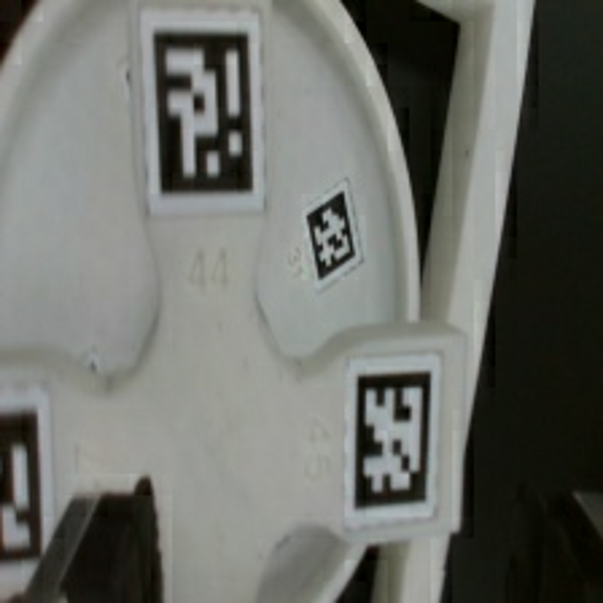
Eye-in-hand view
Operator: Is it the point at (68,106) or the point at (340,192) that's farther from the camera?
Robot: The point at (340,192).
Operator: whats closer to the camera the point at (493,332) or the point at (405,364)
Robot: The point at (405,364).
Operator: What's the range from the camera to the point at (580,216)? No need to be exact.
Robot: Approximately 248 millimetres.
